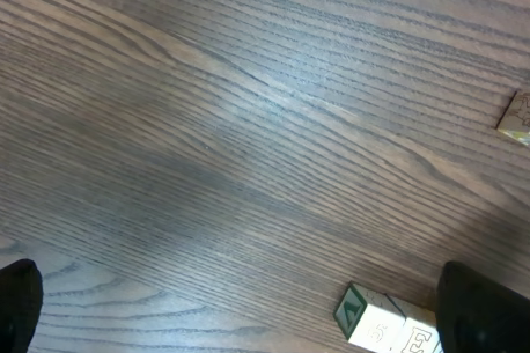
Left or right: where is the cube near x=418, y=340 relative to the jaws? right
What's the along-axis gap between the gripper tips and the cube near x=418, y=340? 9.9cm
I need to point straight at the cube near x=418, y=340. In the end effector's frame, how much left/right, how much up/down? right by 12.6cm, down by 15.5cm
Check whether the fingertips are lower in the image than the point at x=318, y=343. no
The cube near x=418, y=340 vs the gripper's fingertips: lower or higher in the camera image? lower
